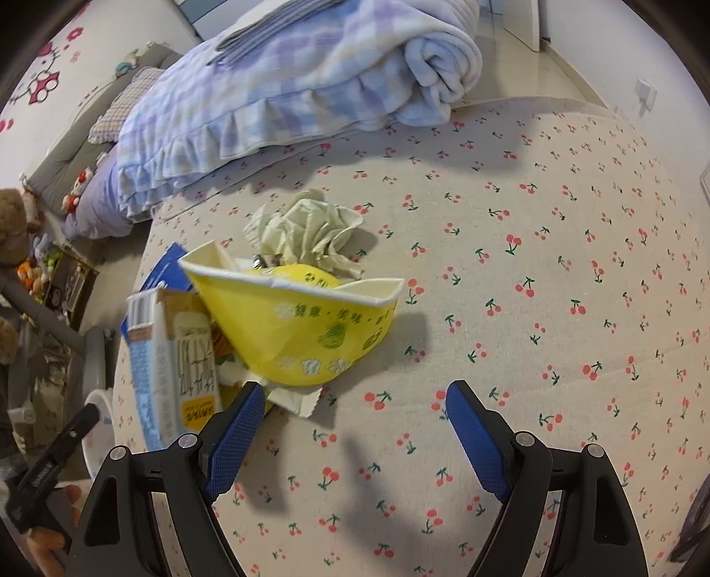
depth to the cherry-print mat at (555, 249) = 16 cm
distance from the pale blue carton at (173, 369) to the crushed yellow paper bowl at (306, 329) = 8 cm
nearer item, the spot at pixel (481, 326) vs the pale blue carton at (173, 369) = The pale blue carton at (173, 369)
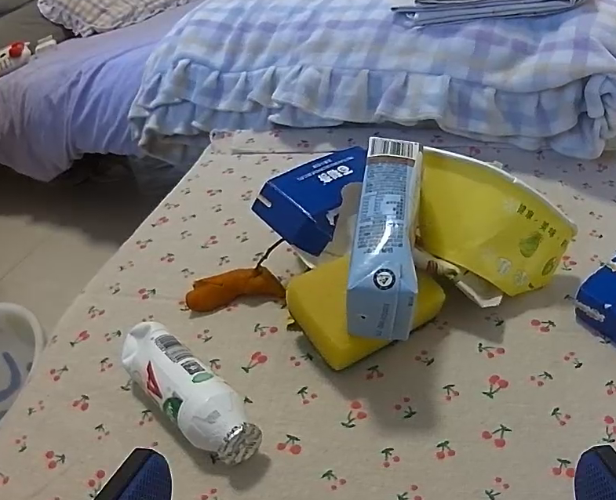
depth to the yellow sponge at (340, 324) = 27 cm
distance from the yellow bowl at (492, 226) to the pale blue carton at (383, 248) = 10 cm
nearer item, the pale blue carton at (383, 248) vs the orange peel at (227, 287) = The pale blue carton
